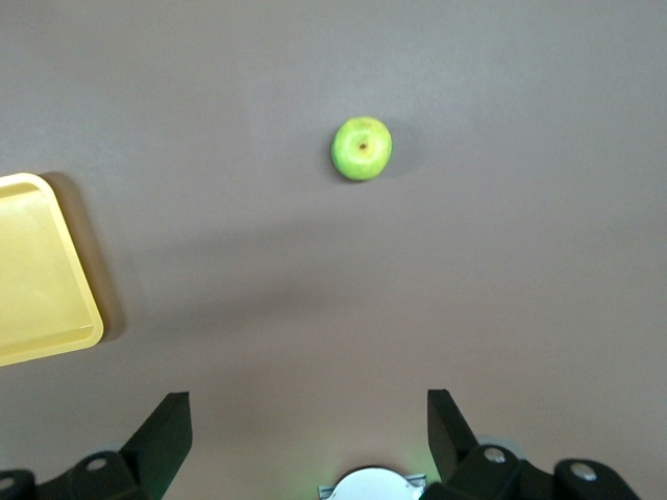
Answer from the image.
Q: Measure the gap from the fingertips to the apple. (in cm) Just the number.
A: 38.5
